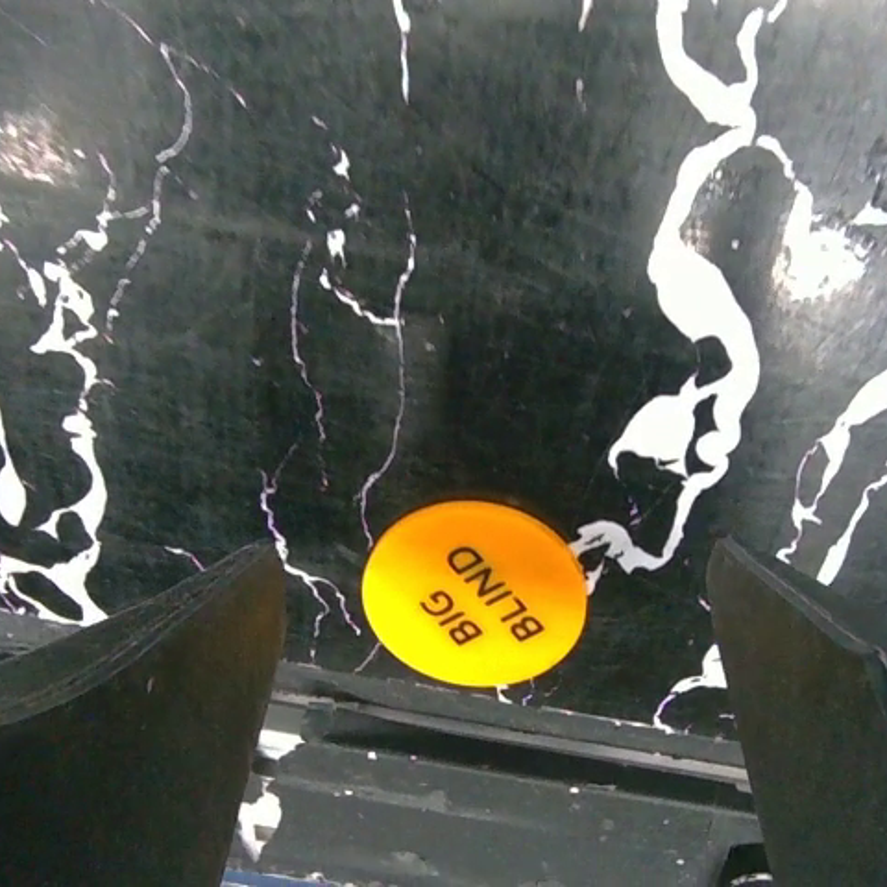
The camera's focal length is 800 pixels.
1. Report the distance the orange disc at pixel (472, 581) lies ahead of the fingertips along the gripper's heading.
For the fingertips to be even with the orange disc at pixel (472, 581), the arm must advance 7mm.
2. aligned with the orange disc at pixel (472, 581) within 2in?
yes
